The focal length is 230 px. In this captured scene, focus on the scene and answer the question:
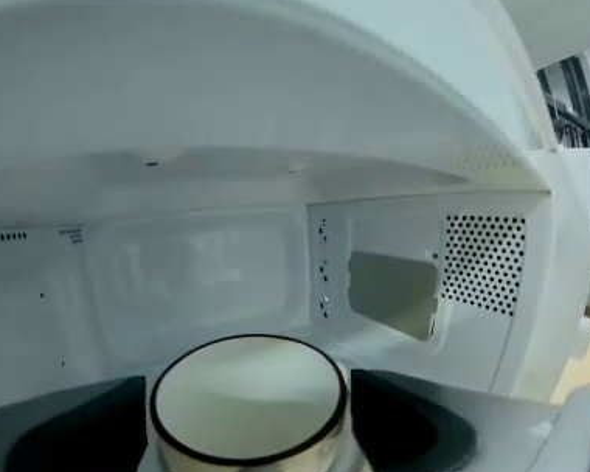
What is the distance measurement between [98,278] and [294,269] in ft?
0.822

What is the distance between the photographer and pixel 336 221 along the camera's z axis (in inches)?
11.61

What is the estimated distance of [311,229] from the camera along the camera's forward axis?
33.3cm

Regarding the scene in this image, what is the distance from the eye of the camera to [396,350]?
21.8 cm

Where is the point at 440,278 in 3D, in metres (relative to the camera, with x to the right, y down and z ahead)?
(0.121, 0.032, 0.184)

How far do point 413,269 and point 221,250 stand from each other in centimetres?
20.9

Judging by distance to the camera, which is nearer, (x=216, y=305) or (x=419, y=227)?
(x=419, y=227)

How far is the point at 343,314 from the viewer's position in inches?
11.38

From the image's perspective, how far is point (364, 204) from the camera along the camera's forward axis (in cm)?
25.4

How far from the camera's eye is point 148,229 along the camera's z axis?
8.99 inches

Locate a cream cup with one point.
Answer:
(247, 399)

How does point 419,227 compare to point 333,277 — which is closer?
point 419,227

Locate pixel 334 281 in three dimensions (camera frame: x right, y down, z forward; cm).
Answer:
(5.2, 5.8, 30.2)

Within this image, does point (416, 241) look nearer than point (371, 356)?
Yes

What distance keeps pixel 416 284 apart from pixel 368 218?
83 mm

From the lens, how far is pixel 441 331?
0.589ft

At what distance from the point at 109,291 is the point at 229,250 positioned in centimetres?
15.0

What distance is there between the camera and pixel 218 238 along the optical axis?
0.897ft
